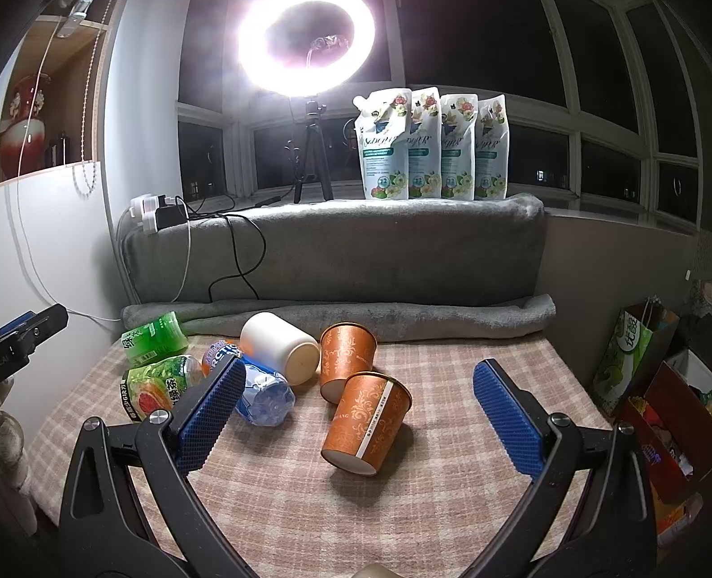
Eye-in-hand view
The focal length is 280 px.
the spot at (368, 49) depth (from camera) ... 0.361 meters
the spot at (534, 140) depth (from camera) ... 0.948 meters
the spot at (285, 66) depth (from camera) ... 0.389 meters
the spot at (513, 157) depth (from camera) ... 0.998 meters
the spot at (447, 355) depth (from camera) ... 0.372 meters
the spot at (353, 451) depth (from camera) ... 0.194 meters
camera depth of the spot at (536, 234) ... 0.375 meters
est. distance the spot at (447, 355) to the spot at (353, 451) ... 0.224 meters
